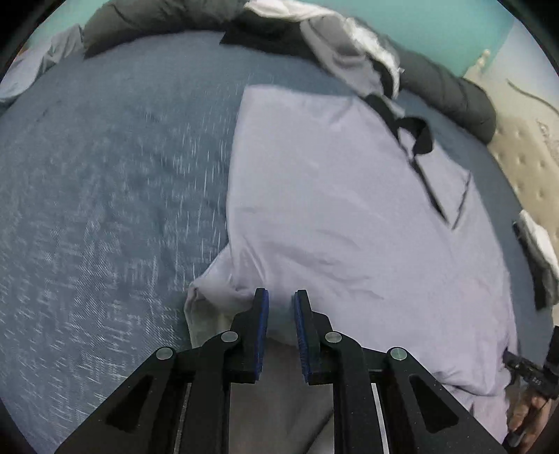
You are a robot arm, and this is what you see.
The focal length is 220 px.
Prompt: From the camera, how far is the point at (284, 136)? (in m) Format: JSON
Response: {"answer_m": 0.163}

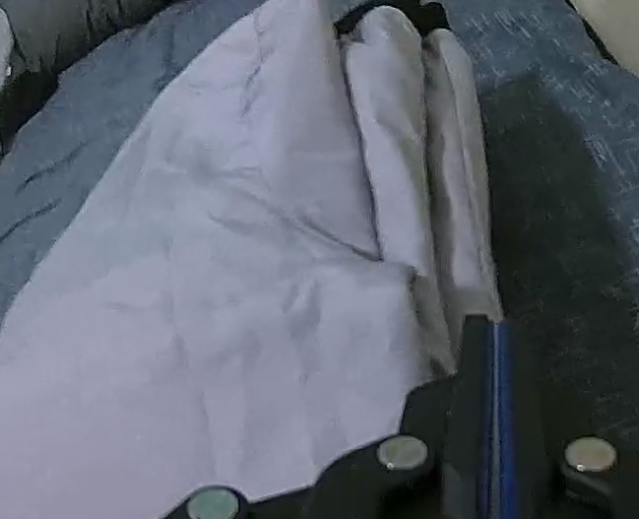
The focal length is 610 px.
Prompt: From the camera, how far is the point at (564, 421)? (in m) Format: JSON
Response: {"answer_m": 0.082}

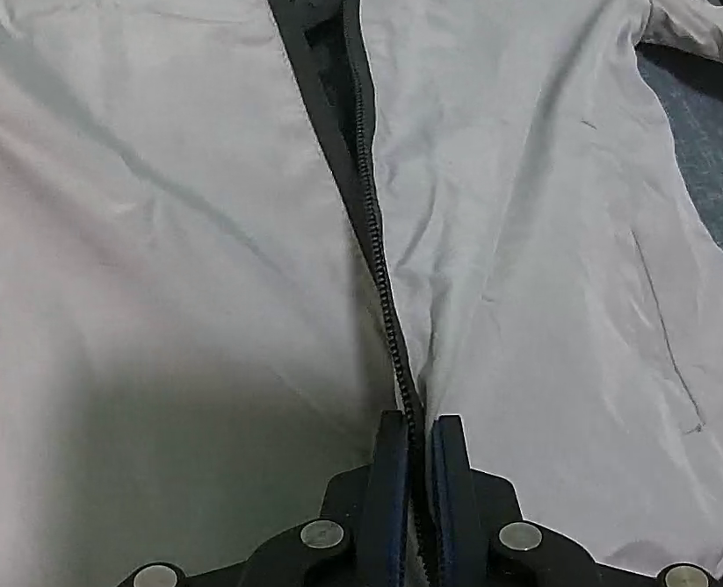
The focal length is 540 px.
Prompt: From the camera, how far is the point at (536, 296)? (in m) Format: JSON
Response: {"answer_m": 0.196}

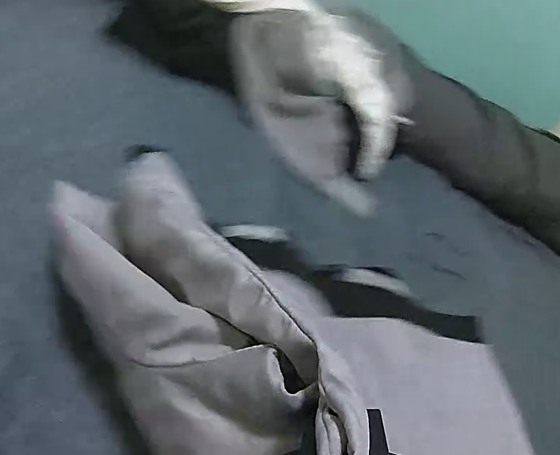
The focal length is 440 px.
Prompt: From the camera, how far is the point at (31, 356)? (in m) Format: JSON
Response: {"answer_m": 0.220}

